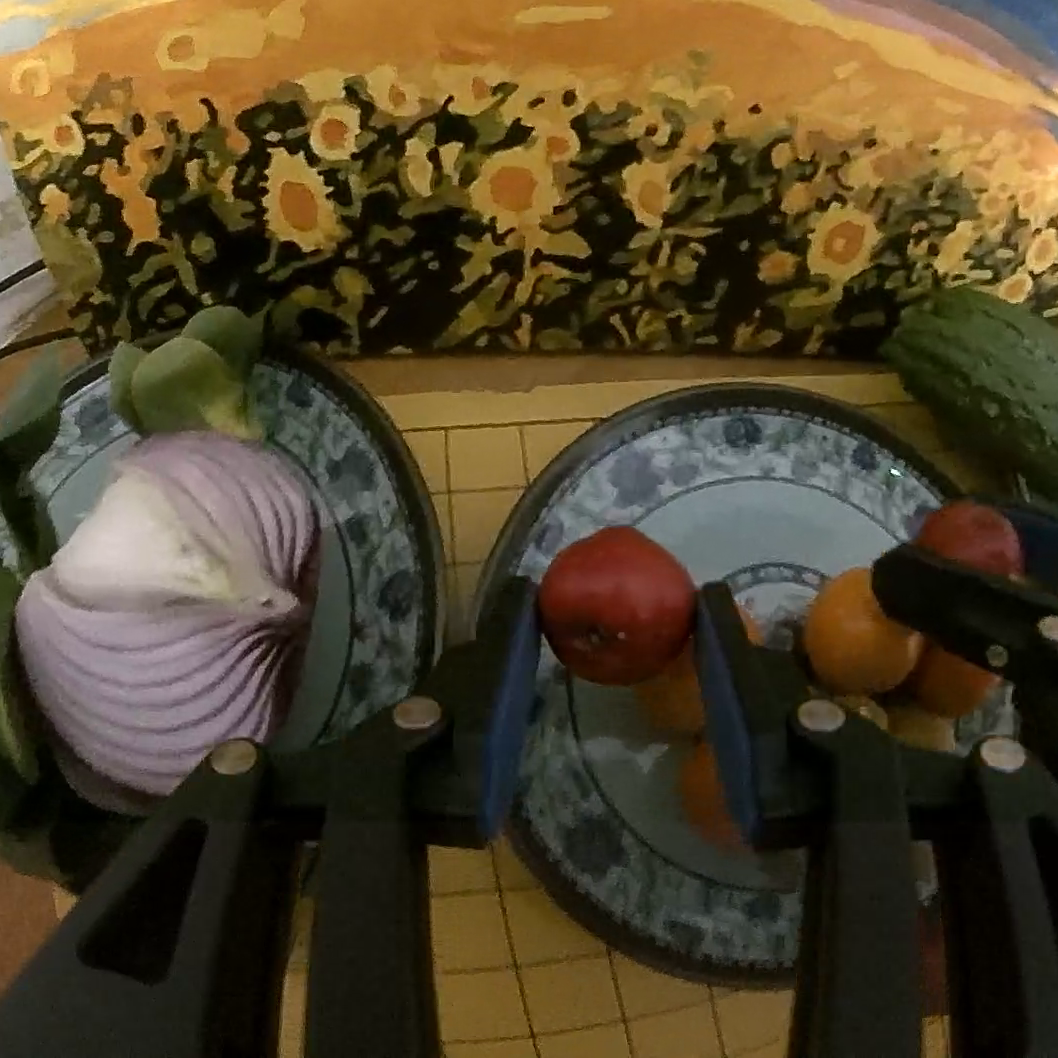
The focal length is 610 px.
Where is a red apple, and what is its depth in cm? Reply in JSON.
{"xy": [616, 599], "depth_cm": 10.7}
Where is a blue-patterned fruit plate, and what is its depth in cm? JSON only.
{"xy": [377, 608], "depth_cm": 14.5}
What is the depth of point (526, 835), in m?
0.115
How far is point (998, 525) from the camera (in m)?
0.123
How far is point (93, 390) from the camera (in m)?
0.153
